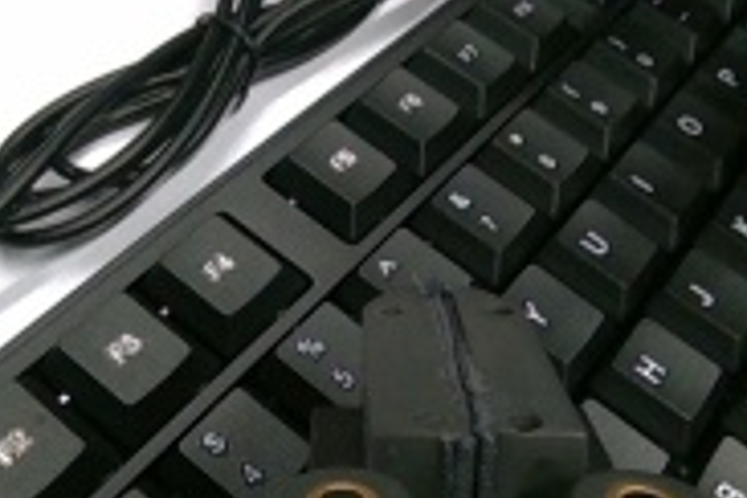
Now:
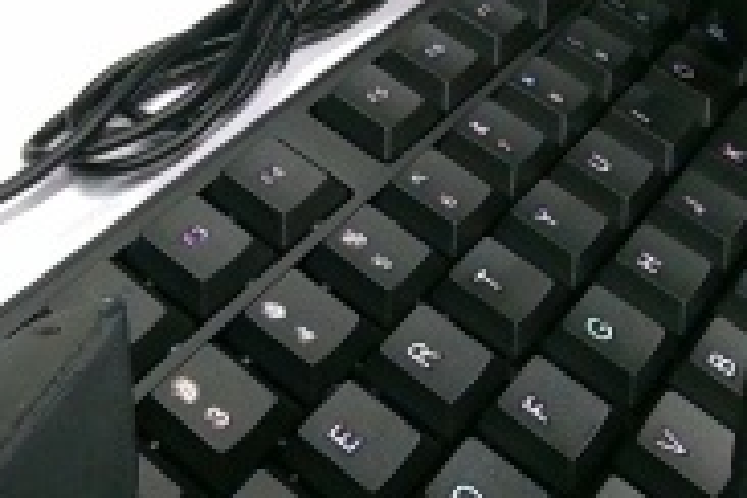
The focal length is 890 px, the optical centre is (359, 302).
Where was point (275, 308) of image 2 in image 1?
[214, 441]
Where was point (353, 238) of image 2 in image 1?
[308, 347]
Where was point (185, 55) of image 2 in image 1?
[130, 94]
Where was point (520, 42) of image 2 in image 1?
[507, 92]
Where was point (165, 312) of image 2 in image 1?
[84, 445]
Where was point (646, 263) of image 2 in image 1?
[648, 370]
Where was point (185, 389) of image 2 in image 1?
out of view
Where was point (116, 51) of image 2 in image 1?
[49, 86]
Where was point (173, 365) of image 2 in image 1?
out of view
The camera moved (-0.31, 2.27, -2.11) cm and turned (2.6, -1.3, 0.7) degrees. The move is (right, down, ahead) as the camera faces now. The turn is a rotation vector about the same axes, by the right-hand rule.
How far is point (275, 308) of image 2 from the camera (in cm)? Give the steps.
Same point in image 1: (214, 441)
Lens distortion: small
With the camera's turn undone = (214, 441) rotated by (-2.6, 1.3, -0.7) degrees = (236, 484)
Disparity in y = 484 - 308 = 176 px
Pixels from centre = 484 - 302 = 182 px
Depth = (focal length × move down - pixels from centre × move ahead) / disparity = (890 × 2.27 - 182 × (-2.11)) / 176 = (2020.3 - (-384.02)) / 176 = 2404.32 / 176 = 13.7 cm
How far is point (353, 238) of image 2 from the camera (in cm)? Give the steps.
Same point in image 1: (308, 347)
Lens distortion: small
With the camera's turn undone = (308, 347) rotated by (-2.6, 1.3, -0.7) degrees = (329, 388)
Disparity in y = 388 - 238 = 150 px
Pixels from centre = 388 - 302 = 86 px
Depth = (focal length × move down - pixels from centre × move ahead) / disparity = (890 × 2.27 - 86 × (-2.11)) / 150 = (2020.3 - (-181.46)) / 150 = 2201.76 / 150 = 14.7 cm
